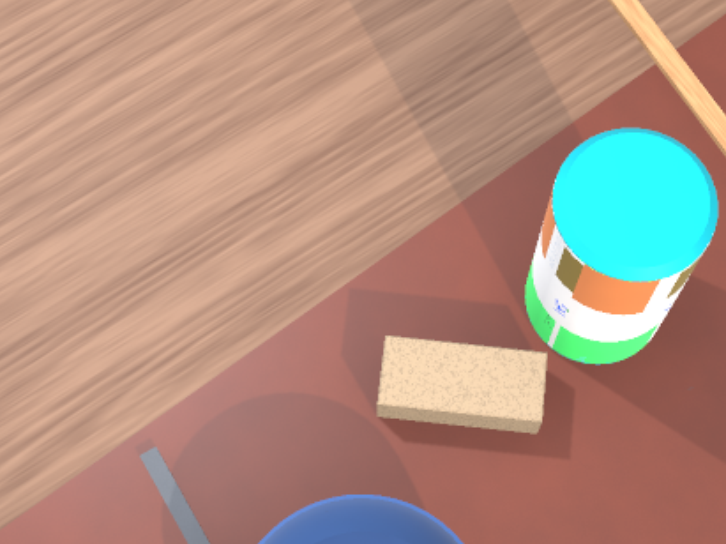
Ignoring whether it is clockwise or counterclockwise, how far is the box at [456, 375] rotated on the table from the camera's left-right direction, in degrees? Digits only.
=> 7
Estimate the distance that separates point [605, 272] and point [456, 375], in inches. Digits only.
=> 4
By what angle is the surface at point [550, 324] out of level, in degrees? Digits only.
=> 90
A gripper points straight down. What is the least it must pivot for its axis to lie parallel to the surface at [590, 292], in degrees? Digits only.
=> 0
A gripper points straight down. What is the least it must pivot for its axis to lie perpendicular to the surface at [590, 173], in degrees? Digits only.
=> 0
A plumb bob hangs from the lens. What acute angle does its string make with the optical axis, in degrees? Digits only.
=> 20
